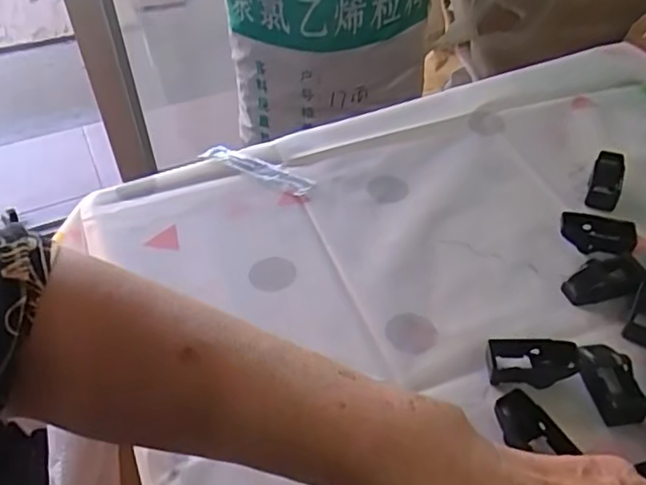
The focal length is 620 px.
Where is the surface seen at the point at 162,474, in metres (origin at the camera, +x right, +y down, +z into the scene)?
(-0.086, 0.125, 0.333)

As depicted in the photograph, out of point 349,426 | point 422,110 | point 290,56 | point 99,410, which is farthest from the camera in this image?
point 290,56

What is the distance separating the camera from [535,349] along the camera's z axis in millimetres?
367

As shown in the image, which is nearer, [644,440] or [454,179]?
[644,440]

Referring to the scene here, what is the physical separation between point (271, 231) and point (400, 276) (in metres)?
0.101

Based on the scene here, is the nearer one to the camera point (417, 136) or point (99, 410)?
point (99, 410)

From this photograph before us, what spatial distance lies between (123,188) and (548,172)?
1.110 ft

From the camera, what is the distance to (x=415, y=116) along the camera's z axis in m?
0.549

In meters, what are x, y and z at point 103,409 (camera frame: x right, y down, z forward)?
(-0.098, 0.074, 0.278)

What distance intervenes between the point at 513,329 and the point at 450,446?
158mm

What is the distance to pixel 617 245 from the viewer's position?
16.70 inches

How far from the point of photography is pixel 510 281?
1.366 ft

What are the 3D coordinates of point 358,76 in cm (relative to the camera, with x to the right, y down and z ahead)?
(5.8, -27.1, 101.8)

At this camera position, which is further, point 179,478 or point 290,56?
point 290,56

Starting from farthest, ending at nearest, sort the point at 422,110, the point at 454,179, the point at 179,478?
the point at 422,110
the point at 454,179
the point at 179,478

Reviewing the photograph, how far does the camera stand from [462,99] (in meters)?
0.565

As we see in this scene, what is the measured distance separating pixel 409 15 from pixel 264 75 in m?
0.251

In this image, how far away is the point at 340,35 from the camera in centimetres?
95.8

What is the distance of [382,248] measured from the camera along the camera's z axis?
0.439 meters

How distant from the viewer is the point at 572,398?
1.148 ft

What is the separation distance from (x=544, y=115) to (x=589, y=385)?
0.903 feet

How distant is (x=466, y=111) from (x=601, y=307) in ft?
0.724

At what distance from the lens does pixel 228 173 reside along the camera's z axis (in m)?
0.499
